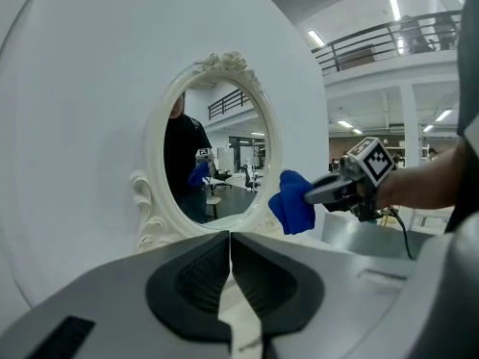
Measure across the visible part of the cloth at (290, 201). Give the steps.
Actual span: about 7.8 cm
Endpoints: (268, 203), (305, 201)
Span in pixels = sqrt((305 - 268)^2 + (203 - 201)^2) = 37 px
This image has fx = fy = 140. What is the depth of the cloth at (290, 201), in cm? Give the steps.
Distance from the camera = focal length * actual span / span in pixels = 140 * 7.8 / 37 = 29.5 cm
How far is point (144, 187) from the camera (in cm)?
35.7
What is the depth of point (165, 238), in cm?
39.3
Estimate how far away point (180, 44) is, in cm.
40.6
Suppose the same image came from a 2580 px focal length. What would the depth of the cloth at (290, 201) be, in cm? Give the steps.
Distance from the camera = focal length * actual span / span in pixels = 2580 * 7.8 / 37 = 543.9 cm
